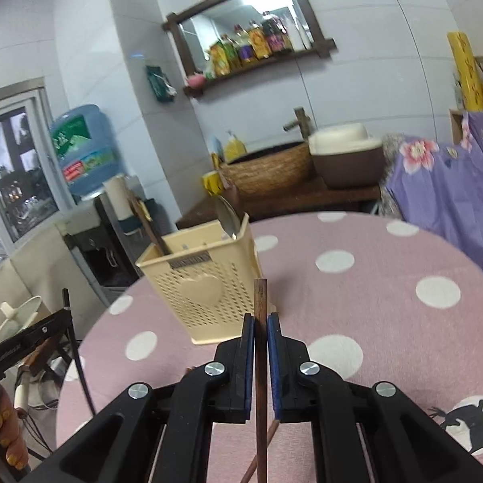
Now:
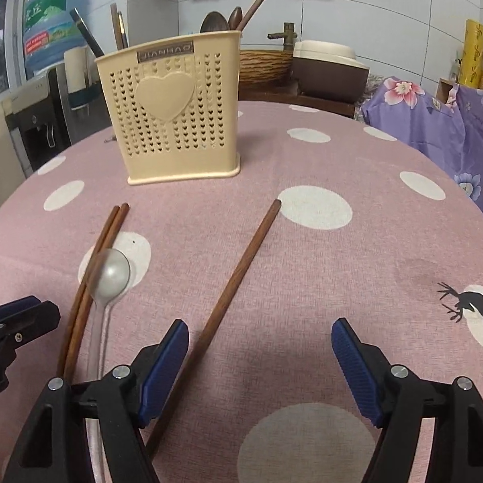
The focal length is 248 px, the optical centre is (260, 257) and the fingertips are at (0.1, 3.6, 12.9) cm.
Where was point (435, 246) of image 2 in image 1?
[435, 370]
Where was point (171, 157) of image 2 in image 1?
[221, 327]
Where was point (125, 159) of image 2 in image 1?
[185, 328]
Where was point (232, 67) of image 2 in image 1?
[245, 266]
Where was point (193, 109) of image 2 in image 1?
[227, 297]
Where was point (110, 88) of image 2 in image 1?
[157, 285]
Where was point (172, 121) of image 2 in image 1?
[214, 306]
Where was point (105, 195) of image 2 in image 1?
[177, 353]
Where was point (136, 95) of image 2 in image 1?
[180, 291]
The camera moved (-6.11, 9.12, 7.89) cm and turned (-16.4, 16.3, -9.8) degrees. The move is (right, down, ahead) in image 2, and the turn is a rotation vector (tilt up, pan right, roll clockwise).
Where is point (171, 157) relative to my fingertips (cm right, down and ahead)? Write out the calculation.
Match in image 1: (221, 327)
Lens distortion: too large to triangulate
Depth ≈ 23.4 cm
Right of the camera ≈ -9.3 cm
Down from the camera ≈ -10.5 cm
Offset = (right, down, depth) - fingertips = (-9.3, -10.5, 23.4) - (0.1, 3.6, 12.9) = (-9.4, -14.1, 10.5) cm
Would closing now pinch that exact spot? no
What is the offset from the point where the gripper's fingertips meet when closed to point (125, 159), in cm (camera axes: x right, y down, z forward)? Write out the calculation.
Match in image 1: (185, 328)
Lens distortion: too large to triangulate
Depth ≈ 22.8 cm
Right of the camera ≈ -14.9 cm
Down from the camera ≈ -10.9 cm
Offset = (right, down, depth) - fingertips = (-14.9, -10.9, 22.8) - (0.1, 3.6, 12.9) = (-15.0, -14.5, 9.9) cm
Would closing now pinch that exact spot? no
